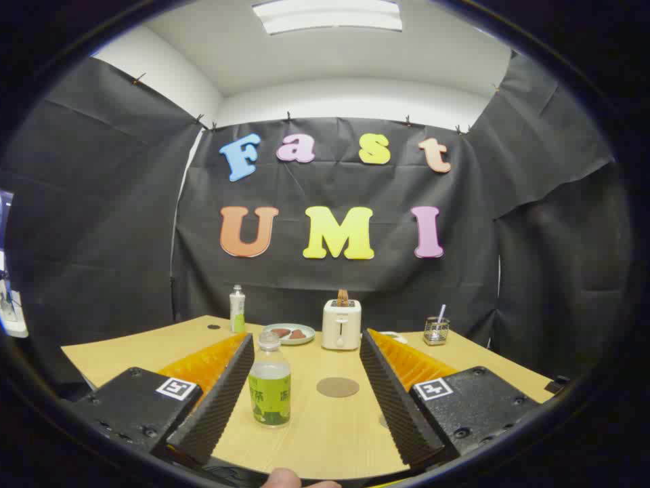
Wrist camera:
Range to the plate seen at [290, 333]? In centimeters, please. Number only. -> 73.8
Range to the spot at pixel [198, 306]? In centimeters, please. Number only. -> 91.8
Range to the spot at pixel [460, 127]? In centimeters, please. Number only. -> 117.6
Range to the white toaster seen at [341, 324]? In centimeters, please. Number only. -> 61.0
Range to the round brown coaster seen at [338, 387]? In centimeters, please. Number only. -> 36.7
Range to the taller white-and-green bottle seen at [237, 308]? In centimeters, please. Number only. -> 70.6
